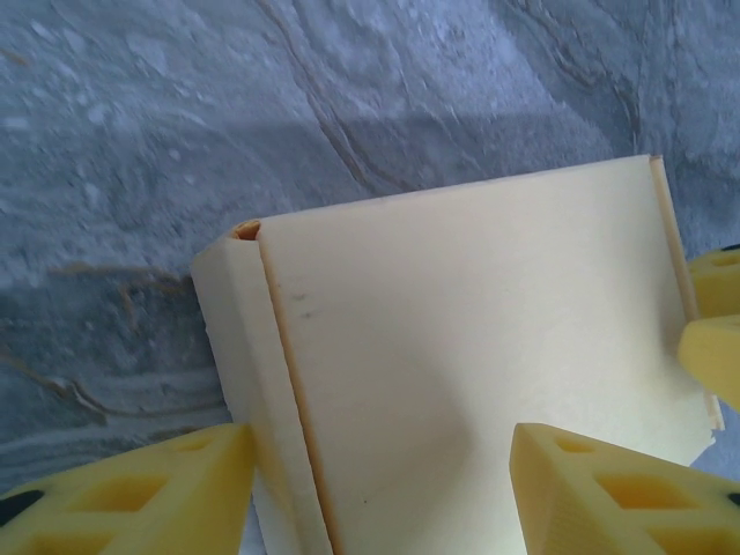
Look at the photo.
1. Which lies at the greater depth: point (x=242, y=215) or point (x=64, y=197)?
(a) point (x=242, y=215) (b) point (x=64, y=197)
a
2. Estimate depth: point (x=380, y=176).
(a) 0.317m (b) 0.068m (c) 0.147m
c
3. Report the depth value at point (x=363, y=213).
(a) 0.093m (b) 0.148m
a
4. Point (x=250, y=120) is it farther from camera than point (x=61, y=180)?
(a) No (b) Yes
b
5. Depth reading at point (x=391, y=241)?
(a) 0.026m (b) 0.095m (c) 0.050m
b
